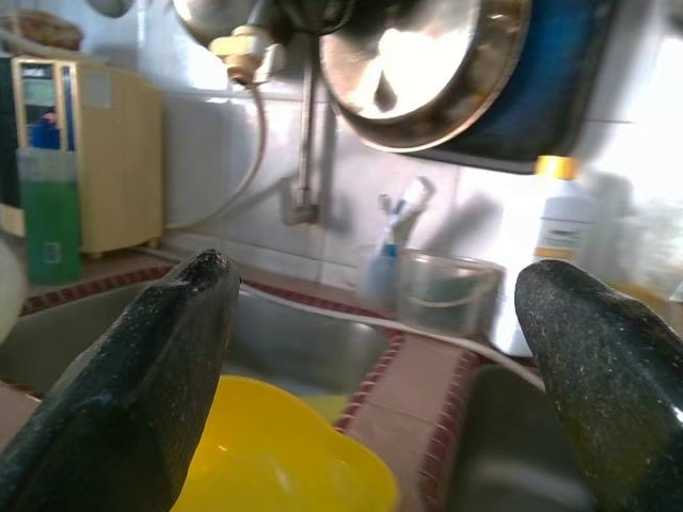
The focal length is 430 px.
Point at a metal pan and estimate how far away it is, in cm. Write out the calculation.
Position in the image: (413, 68)
Edges: (324, 76), (509, 76)
Span in pixels = 509 − 324 = 185 px
Real span ≈ 22.8 cm
Depth = focal length × real span ÷ span in pixels = 430 × 22.8 ÷ 185 = 53.0 cm
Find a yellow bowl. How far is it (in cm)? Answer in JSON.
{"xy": [269, 453], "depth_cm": 22.2}
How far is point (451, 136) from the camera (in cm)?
50.7
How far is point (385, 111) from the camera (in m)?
0.52
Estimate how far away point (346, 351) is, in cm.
56.8
